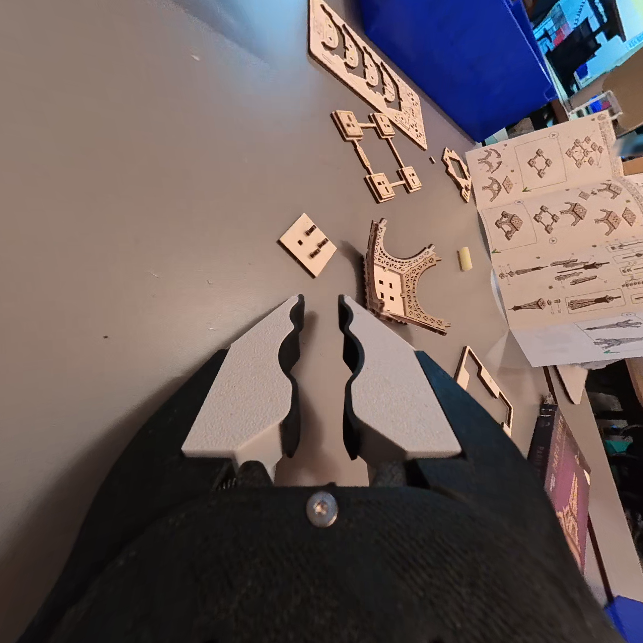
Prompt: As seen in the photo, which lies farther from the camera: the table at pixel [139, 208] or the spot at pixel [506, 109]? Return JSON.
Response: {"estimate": "spot at pixel [506, 109]"}

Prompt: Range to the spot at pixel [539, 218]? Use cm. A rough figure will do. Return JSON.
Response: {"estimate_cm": 34}

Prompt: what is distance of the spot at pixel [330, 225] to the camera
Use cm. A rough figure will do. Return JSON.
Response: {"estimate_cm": 19}

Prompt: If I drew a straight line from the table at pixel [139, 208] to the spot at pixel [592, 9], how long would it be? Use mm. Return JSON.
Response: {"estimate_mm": 5945}

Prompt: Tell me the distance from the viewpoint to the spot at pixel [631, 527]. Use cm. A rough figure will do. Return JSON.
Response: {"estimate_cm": 221}

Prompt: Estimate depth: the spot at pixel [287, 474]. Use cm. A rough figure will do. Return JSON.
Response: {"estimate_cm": 13}

